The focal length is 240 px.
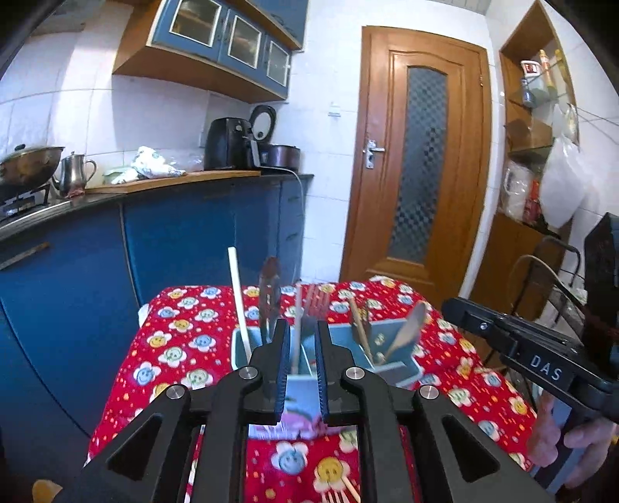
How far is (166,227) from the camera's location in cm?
59.0

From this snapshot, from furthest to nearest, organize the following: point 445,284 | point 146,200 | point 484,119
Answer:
1. point 445,284
2. point 484,119
3. point 146,200

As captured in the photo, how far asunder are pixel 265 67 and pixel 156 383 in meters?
1.504

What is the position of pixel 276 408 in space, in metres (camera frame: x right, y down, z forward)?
(-0.009, 0.047, 0.068)

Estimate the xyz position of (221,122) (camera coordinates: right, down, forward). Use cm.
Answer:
(-41.0, -70.5, 97.6)

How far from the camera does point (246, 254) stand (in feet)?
3.397

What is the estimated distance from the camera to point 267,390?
7.4 cm

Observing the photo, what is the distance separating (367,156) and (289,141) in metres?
0.536

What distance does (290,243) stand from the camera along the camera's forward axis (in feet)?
4.863

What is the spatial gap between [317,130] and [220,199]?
0.955 m

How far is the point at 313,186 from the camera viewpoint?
5.008 feet

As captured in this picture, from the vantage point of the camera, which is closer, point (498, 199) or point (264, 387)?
point (264, 387)

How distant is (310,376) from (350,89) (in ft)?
5.267

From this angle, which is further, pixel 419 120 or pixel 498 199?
pixel 419 120

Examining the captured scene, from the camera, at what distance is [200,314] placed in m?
0.389

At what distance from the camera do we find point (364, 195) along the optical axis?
1404 mm

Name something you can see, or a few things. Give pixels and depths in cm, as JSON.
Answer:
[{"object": "blue utensil holder", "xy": [388, 338], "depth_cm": 25.4}, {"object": "red-clothed tabletop", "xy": [186, 348], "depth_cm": 30.5}]

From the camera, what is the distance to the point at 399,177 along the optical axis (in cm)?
128.9
